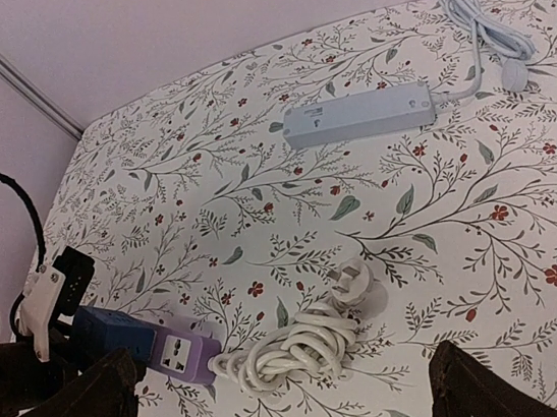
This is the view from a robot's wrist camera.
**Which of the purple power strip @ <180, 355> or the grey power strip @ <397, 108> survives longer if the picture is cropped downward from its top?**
The purple power strip

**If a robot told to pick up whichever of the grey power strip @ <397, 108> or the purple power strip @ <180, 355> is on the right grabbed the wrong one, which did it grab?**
The purple power strip

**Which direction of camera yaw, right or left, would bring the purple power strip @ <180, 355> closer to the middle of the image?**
Left

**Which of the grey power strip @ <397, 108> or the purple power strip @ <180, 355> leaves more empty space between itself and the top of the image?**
The purple power strip

